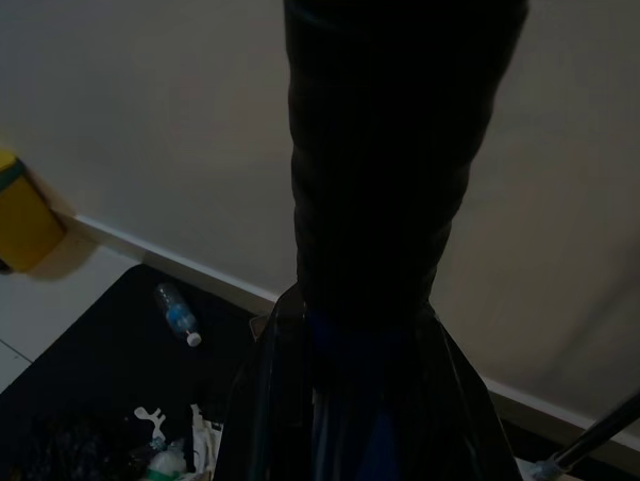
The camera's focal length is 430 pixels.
Point (541,276) has a depth from the camera of 20.3 inches.
Looking through the camera, point (573,341) is about 22.4 inches away.
The nearer to the camera, of point (172,271) and point (90,420), is point (90,420).
Measured point to point, point (518,413) and point (1,346) are 46.5 inches apart.
